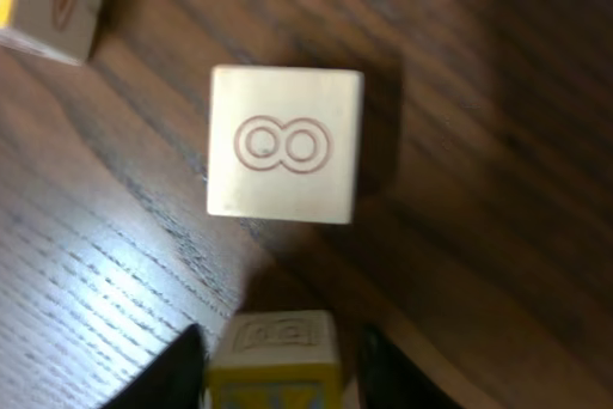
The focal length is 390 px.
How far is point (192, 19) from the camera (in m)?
0.10
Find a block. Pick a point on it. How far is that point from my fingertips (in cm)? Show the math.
Where the fingertips would meet: at (274, 356), depth ~ 9.5 cm
Block: at (284, 121), depth ~ 7.7 cm
Forward = object depth - fingertip depth = 7.7 - 9.5 = -1.8 cm
Right of the fingertips ~ 0.2 cm
Down from the fingertips ~ -5.3 cm
Straight-line distance = sqrt(forward**2 + right**2 + down**2) = sqrt((-1.8)**2 + 0.2**2 + (-5.3)**2) = 5.6 cm
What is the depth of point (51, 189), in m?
0.11
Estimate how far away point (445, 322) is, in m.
0.11
